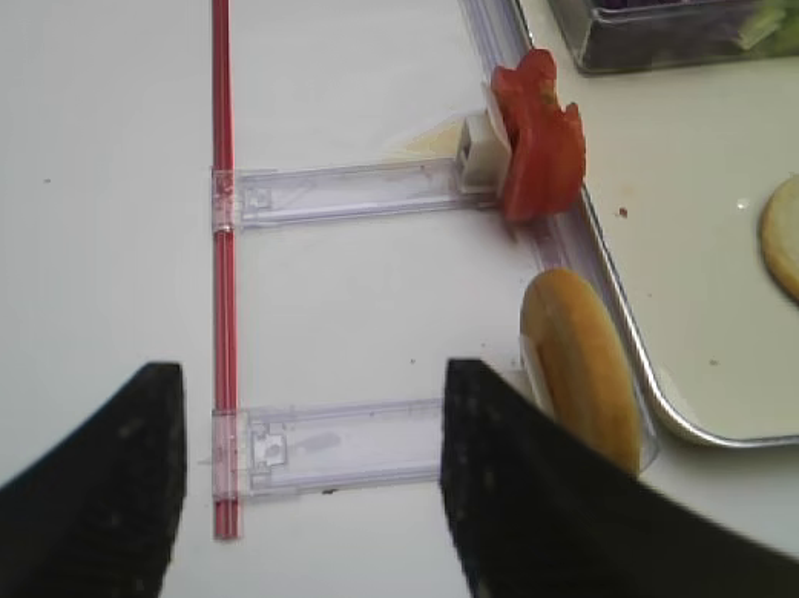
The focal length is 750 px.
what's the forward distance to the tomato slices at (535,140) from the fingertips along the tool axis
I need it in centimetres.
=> 23.8 cm
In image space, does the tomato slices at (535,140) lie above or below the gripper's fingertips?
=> above
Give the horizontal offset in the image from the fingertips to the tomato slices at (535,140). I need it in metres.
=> right: 0.106 m
